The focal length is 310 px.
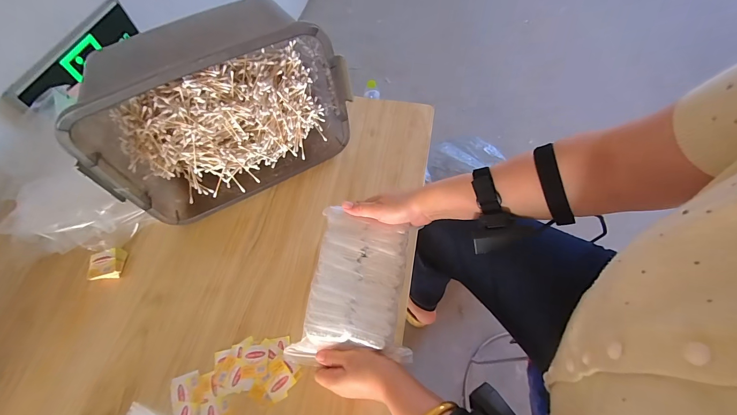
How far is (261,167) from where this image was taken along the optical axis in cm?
59.9

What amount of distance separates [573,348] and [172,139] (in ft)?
2.025

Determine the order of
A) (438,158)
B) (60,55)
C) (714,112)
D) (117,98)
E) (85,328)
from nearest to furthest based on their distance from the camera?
(714,112), (117,98), (85,328), (60,55), (438,158)

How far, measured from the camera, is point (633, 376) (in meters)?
0.172

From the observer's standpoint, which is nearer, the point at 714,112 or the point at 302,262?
the point at 714,112

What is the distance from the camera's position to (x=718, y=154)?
0.206m

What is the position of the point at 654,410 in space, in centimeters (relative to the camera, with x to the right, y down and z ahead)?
(14.1, 10.0, 15.5)

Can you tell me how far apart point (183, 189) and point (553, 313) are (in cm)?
66.1

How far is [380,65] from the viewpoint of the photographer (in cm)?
148.6

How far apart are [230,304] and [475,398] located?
0.379m

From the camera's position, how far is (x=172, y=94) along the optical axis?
1.689ft

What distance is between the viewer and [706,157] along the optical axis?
0.213 metres

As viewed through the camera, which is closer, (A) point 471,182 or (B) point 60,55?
(A) point 471,182

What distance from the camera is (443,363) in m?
0.902

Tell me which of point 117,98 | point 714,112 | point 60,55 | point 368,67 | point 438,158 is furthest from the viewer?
point 368,67

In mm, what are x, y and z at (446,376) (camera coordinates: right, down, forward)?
(220, 473, 883)

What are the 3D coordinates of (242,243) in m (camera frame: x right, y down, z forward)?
(-0.220, 0.062, 0.551)

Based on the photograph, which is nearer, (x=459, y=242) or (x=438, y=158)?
(x=459, y=242)

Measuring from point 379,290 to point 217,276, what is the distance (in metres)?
0.287

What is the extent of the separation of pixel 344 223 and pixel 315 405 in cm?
25.4

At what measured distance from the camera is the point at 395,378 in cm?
36.3

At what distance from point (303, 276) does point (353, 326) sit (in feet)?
0.527

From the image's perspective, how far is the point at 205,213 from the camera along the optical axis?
0.570 m
